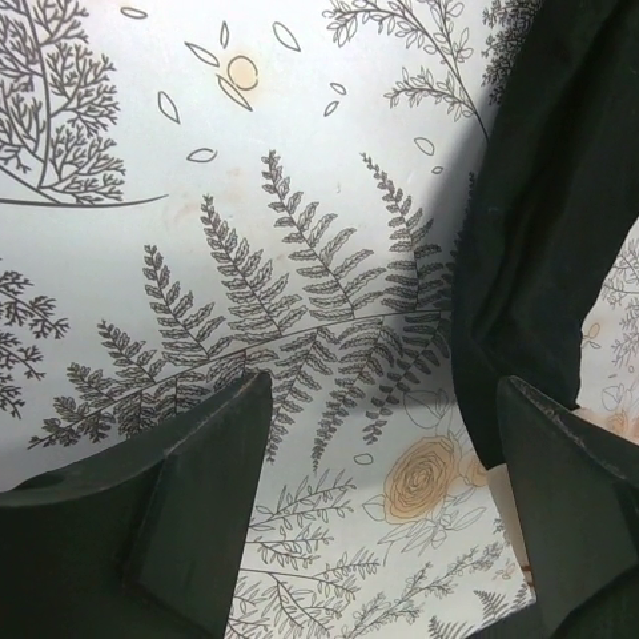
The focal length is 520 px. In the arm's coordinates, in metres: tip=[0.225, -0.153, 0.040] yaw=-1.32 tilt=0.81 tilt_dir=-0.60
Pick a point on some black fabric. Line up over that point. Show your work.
Black fabric: pixel (615, 83)
Where the gripper would land: (338, 359)
Error right in the image ≈ 0.097 m
Error up in the image ≈ 0.083 m
Image right, in the arm's axes = (cos(yaw), sin(yaw)) = (cos(-1.32), sin(-1.32)) = (0.248, -0.969)
Image up, in the arm's axes = (-sin(yaw), cos(yaw)) = (0.969, 0.248)
Move = error right * image right + error up * image up = 0.097 * (0.248, -0.969) + 0.083 * (0.969, 0.248) = (0.104, -0.073) m
New position = tip + move = (0.225, -0.153) + (0.104, -0.073) = (0.329, -0.226) m
Length of the move = sqrt(0.104^2 + (-0.073)^2) = 0.127 m
Lined up before the move (within 0.02 m)? 0.127 >= 0.02, so no
